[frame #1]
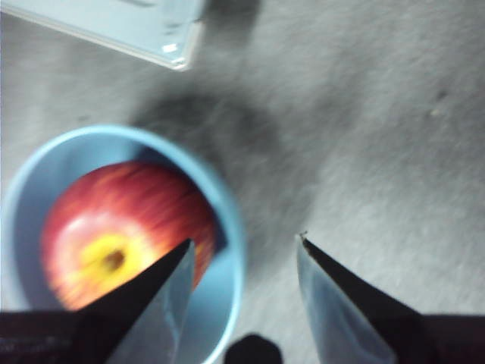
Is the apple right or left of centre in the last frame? left
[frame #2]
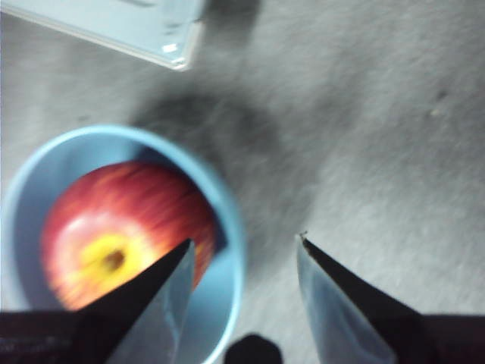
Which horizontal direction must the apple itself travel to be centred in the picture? right
